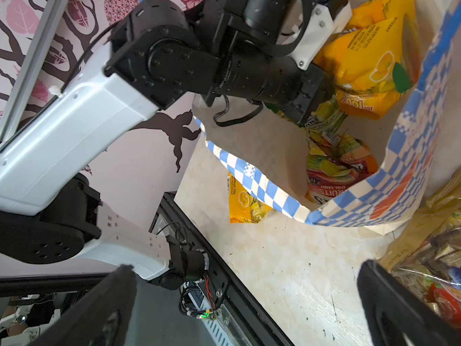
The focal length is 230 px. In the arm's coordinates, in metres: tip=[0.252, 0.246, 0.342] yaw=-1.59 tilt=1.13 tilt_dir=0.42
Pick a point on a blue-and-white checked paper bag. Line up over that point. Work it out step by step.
Blue-and-white checked paper bag: at (407, 175)
Going straight down, the gripper lands at: (410, 279)
Offset right in the picture ≈ 0.053 m
Offset up in the picture ≈ 0.065 m
Picture right, in the arm's axes = (cos(yaw), sin(yaw)) = (cos(-1.59), sin(-1.59)) = (-0.019, -1.000)
Picture up, in the arm's axes = (-sin(yaw), cos(yaw)) = (1.000, -0.019)
Move = offset right · picture right + offset up · picture up = 0.053 · (-0.019, -1.000) + 0.065 · (1.000, -0.019) = (0.064, -0.054) m
Target = tip + move = (0.252, 0.246) + (0.064, -0.054) = (0.316, 0.192) m
Length of the move = √(0.064² + (-0.054)²) = 0.084 m
Already lined up (within 0.02 m)? 0.084 ≥ 0.02, so no
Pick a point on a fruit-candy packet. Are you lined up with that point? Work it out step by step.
Fruit-candy packet: at (336, 168)
Going straight down, the gripper lands at: (410, 279)
Offset right in the picture ≈ -0.053 m
Offset up in the picture ≈ 0.147 m
Picture right, in the arm's axes = (cos(yaw), sin(yaw)) = (cos(-1.59), sin(-1.59)) = (-0.019, -1.000)
Picture up, in the arm's axes = (-sin(yaw), cos(yaw)) = (1.000, -0.019)
Move = offset right · picture right + offset up · picture up = -0.053 · (-0.019, -1.000) + 0.147 · (1.000, -0.019) = (0.148, 0.050) m
Target = tip + move = (0.252, 0.246) + (0.148, 0.050) = (0.400, 0.296) m
Length of the move = √(0.148² + 0.050²) = 0.156 m
Lined up (within 0.02 m)? 0.156 ≥ 0.02, so no
